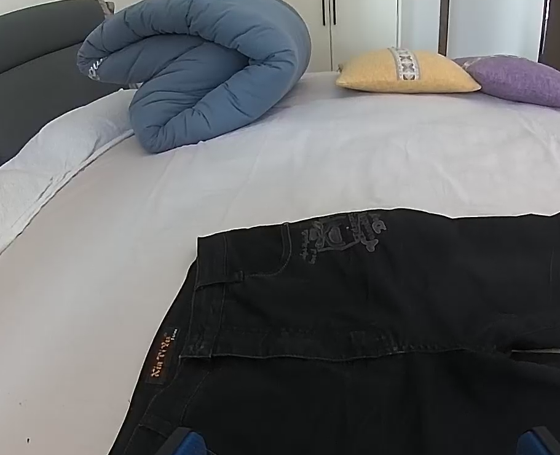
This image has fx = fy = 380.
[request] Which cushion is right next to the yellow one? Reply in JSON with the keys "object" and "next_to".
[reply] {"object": "purple cushion", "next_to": "yellow cushion"}
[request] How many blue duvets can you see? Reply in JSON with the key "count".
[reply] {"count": 1}
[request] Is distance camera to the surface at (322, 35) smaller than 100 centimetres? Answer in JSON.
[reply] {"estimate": false}
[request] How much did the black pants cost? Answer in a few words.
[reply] Can't tell from the photo.
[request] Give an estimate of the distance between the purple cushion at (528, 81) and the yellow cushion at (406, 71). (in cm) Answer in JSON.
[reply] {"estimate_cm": 40}
